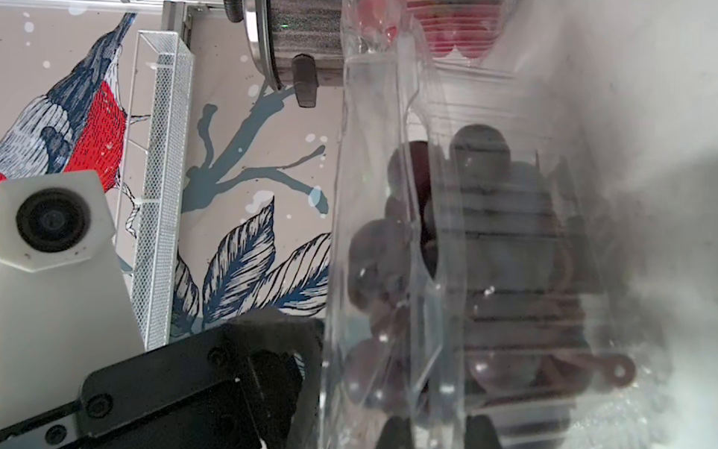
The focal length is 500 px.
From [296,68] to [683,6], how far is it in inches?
20.39

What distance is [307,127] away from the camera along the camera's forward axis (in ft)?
2.669

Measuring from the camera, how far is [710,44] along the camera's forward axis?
0.086 meters

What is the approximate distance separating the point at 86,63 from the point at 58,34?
0.193 ft

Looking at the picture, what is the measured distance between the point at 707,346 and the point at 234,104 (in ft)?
2.599

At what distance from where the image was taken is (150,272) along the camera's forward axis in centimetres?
75.2

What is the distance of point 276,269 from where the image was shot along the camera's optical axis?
2.629ft

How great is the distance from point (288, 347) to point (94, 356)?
0.085m

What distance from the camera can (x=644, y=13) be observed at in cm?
10.7

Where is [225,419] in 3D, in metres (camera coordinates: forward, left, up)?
(0.219, 0.049, -0.069)

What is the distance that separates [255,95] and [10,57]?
1.166ft

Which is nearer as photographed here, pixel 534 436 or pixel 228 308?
pixel 534 436

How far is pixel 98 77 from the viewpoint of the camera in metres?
0.812

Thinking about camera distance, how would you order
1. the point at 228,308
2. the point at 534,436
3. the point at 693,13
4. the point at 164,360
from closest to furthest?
the point at 693,13
the point at 534,436
the point at 164,360
the point at 228,308

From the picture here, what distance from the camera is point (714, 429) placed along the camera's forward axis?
9.8cm

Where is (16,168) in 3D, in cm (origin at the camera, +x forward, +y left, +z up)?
(80.9, 48.4, 8.4)

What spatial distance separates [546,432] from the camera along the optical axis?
11.7 cm

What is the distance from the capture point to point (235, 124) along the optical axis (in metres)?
0.815

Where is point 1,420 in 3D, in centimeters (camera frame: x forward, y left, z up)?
(20.4, 11.9, -6.0)

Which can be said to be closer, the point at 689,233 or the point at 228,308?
the point at 689,233

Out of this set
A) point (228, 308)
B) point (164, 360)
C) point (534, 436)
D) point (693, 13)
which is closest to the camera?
point (693, 13)

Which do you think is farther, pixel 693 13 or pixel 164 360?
pixel 164 360

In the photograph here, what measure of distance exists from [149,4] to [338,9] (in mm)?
404
